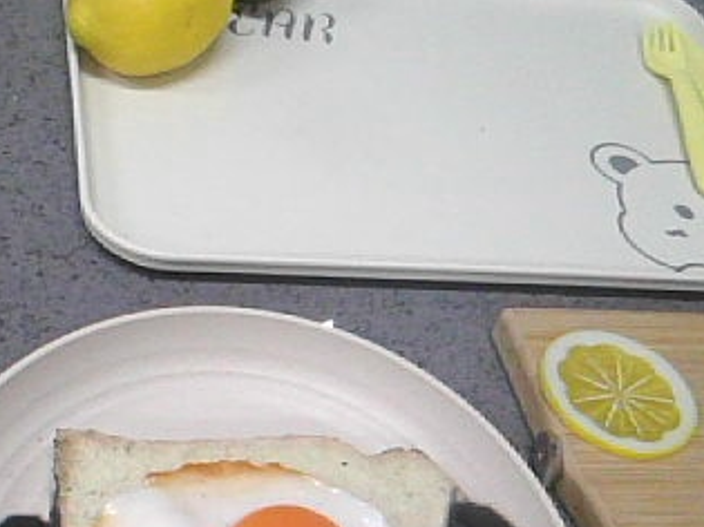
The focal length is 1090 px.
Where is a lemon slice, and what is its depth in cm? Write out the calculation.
Pixel: (613, 389)
Opposite edges: (544, 356), (694, 431)
Apparent size = sqrt((694 - 544)**2 + (431 - 356)**2) = 168 px
Actual size ~ 5.9 cm
Depth = focal length * actual size / apparent size = 1090 * 5.9 / 168 = 38.3 cm
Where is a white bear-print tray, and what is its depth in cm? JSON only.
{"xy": [419, 117], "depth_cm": 53.9}
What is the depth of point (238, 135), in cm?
49.8
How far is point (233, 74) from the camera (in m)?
0.531
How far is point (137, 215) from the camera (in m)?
0.446
